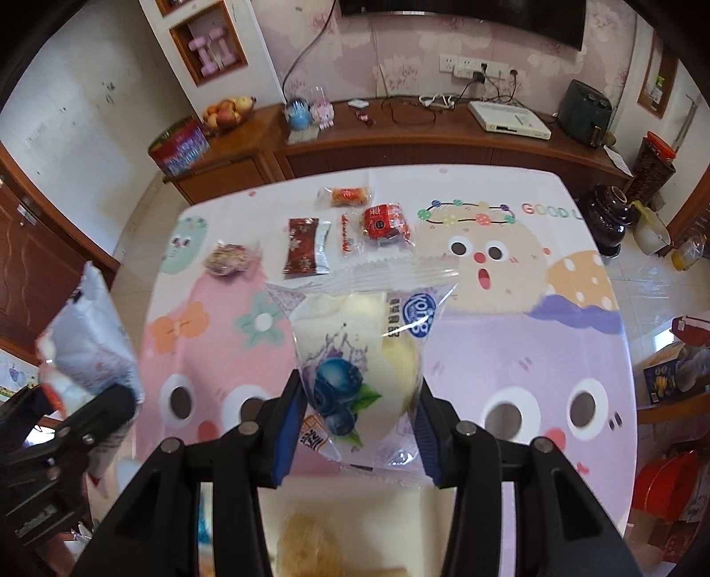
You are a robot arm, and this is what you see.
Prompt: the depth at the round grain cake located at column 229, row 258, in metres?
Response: 0.304 metres.

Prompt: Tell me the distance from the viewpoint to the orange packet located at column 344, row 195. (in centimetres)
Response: 32.7 centimetres.

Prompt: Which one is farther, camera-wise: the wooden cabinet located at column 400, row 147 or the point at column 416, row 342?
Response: The wooden cabinet located at column 400, row 147.

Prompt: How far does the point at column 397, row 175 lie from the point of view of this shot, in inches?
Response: 13.9 inches.

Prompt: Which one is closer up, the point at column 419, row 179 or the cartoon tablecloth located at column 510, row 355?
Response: The cartoon tablecloth located at column 510, row 355.

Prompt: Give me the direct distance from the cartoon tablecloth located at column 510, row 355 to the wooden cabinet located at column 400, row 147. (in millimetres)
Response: 944 millimetres.

